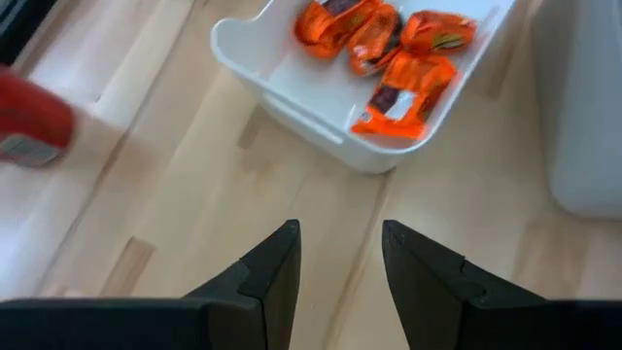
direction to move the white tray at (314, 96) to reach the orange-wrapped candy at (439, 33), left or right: right
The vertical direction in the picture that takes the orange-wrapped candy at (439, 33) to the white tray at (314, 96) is down.
